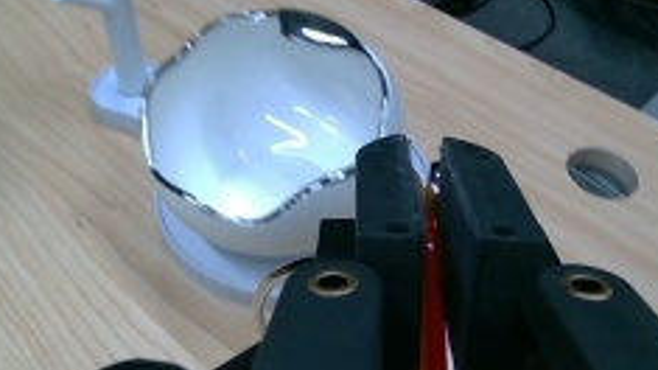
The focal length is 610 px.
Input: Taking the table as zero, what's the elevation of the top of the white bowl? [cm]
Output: 11.5 centimetres.
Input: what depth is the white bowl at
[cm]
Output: 30.6 centimetres.
